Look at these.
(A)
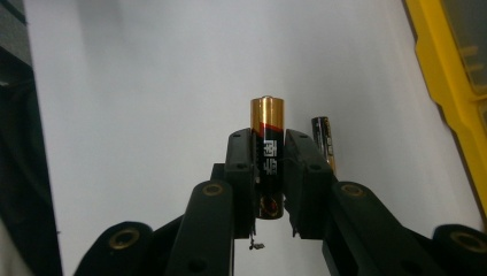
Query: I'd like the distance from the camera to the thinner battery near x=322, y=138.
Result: It's about 20.9 centimetres away.
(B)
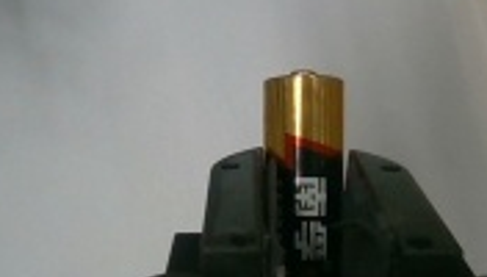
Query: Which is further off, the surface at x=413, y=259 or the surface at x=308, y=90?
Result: Looks like the surface at x=308, y=90.
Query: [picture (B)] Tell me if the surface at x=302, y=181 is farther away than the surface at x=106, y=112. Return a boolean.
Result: false
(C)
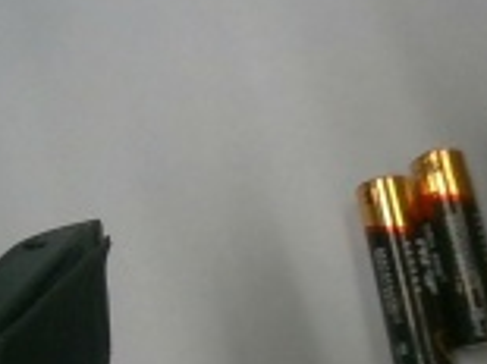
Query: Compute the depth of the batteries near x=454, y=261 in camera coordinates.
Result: 16.0 centimetres, roughly.
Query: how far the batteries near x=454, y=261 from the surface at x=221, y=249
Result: The distance is about 5.9 centimetres.
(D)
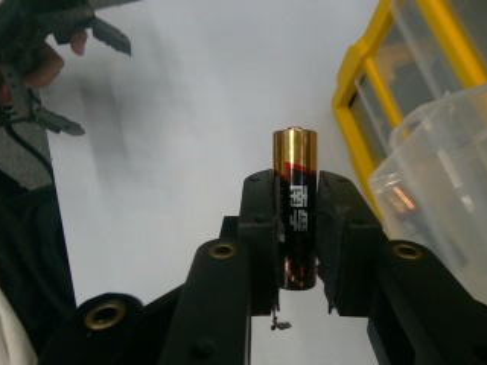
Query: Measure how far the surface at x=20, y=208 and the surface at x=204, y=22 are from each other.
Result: It's about 36.9 centimetres.
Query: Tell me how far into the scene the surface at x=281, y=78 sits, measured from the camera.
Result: 43.7 centimetres, roughly.
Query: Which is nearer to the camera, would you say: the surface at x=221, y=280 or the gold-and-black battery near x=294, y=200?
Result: Pretty sure it's the surface at x=221, y=280.
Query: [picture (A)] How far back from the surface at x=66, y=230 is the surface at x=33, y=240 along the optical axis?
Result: By about 4.9 centimetres.
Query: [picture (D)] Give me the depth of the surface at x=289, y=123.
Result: It's about 41.9 centimetres away.
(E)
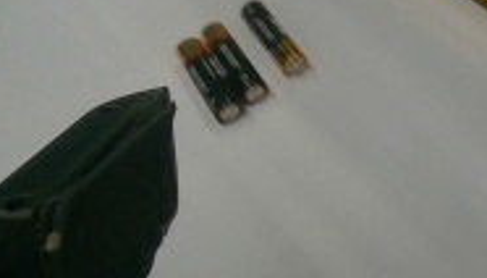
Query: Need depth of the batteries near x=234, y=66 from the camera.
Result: Roughly 27.5 centimetres from the viewpoint.
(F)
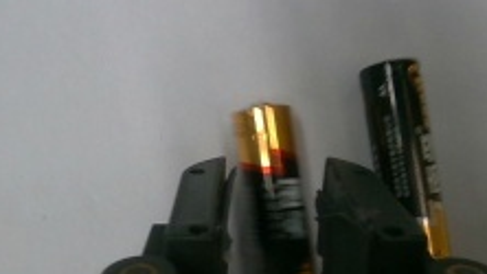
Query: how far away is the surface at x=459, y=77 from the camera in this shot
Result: It's about 12.6 centimetres away.
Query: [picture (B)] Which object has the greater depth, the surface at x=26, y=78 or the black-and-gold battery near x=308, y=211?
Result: The farther one is the surface at x=26, y=78.
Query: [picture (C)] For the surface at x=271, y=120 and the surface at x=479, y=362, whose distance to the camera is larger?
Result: The surface at x=271, y=120 is deeper.
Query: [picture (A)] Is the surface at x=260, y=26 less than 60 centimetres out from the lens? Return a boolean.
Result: true
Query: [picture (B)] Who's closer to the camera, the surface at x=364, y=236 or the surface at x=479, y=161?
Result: The surface at x=364, y=236 is closer to the camera.
